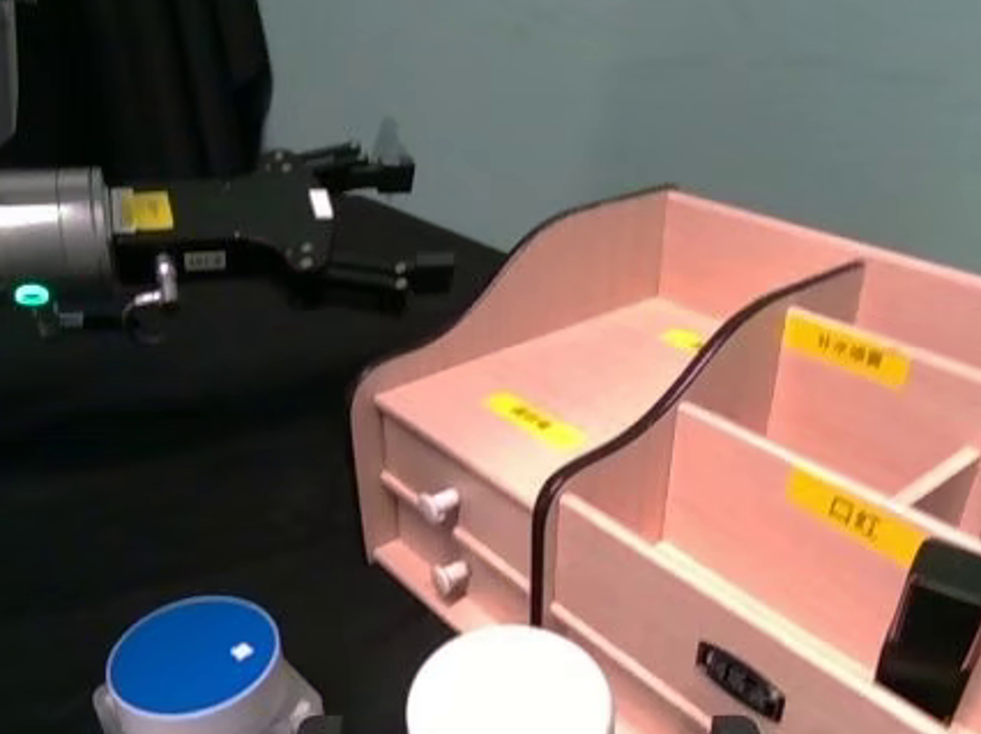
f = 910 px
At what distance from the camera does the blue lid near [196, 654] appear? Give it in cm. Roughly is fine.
29 cm

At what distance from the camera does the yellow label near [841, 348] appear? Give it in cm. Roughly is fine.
33 cm

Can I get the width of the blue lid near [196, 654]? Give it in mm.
53 mm

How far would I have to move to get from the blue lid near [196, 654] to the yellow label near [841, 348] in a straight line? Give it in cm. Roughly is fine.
25 cm

